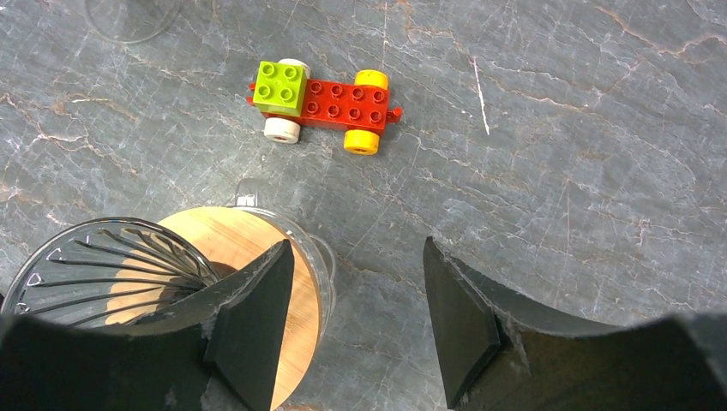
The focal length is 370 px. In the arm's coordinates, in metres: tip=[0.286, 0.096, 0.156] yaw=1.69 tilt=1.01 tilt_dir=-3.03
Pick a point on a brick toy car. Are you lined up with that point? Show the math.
Brick toy car: at (321, 102)
Going straight down, the gripper lands at: (358, 250)
Offset right in the image: about -0.028 m
Offset up in the image: about 0.111 m
Image right, in the arm's axes = (cos(yaw), sin(yaw)) = (cos(1.69), sin(1.69)) = (-0.119, 0.993)
Image up, in the arm's axes = (-sin(yaw), cos(yaw)) = (-0.993, -0.119)
Move = offset right * image right + offset up * image up = -0.028 * (-0.119, 0.993) + 0.111 * (-0.993, -0.119) = (-0.107, -0.041) m
Goal = tip + move = (0.286, 0.096) + (-0.107, -0.041) = (0.179, 0.055) m
Distance to move = sqrt((-0.107)^2 + (-0.041)^2) = 0.115 m
Lined up (within 0.02 m)? 0.115 >= 0.02, so no
